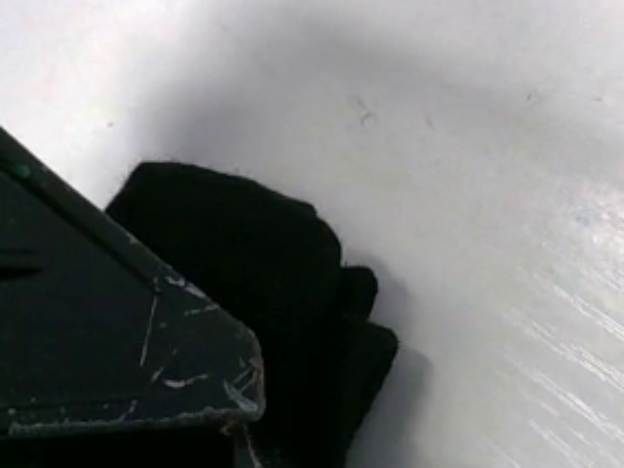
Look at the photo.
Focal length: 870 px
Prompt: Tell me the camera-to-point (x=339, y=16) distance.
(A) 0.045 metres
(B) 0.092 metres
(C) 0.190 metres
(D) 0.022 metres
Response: C

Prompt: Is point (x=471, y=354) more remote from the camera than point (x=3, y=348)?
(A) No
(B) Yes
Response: B

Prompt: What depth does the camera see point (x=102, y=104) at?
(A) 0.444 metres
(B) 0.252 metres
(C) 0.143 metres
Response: B

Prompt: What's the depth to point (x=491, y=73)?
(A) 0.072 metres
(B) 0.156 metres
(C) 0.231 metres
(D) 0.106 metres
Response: B

